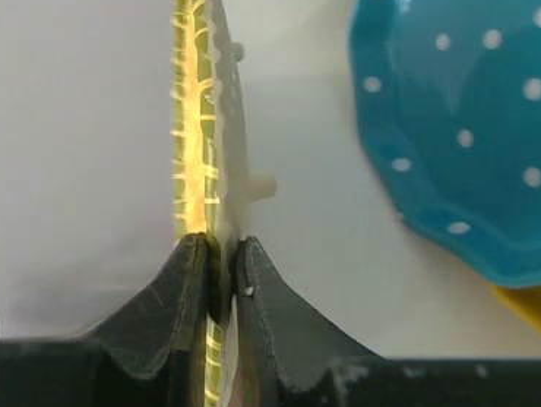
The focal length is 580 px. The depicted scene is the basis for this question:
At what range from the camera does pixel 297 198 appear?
0.266 metres

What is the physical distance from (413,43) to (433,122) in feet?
0.132

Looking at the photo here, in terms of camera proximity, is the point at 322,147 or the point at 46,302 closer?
the point at 322,147

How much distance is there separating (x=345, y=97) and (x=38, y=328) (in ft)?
2.781

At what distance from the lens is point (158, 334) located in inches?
3.32

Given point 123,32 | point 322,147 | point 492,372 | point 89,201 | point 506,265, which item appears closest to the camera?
point 492,372

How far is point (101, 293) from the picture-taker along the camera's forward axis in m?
0.913

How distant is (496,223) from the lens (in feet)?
0.767

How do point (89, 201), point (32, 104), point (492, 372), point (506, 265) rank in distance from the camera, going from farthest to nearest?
point (89, 201) → point (32, 104) → point (506, 265) → point (492, 372)

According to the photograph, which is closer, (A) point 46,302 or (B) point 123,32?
(B) point 123,32

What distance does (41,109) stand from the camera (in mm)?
473

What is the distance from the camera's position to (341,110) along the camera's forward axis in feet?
0.979

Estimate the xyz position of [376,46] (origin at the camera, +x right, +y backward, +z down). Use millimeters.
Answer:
(52, -287, -78)

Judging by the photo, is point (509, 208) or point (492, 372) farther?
point (509, 208)

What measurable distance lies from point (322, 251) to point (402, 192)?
4.8 centimetres

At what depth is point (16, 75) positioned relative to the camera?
0.431 m

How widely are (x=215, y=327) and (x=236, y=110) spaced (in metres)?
0.052

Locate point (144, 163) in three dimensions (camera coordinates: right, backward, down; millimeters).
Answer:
(-127, -569, -40)

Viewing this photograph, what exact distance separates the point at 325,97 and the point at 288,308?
21.8 cm

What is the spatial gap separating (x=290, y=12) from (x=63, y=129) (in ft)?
0.899

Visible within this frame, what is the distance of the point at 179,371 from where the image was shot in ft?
0.226

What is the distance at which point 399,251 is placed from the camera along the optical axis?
0.261 m

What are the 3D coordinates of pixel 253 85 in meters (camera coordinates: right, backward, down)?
(-0.009, -0.299, -0.062)
